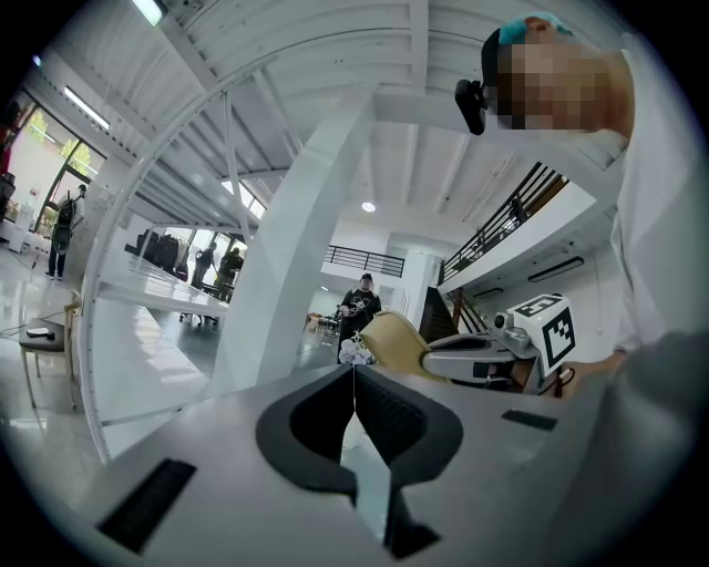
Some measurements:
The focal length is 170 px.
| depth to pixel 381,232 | 6.28 m. |
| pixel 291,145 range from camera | 0.68 m. |
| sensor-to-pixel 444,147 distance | 3.45 m. |
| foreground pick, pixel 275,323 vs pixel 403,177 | Pixel 275,323. |
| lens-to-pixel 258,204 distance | 5.33 m. |
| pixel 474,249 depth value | 3.57 m. |
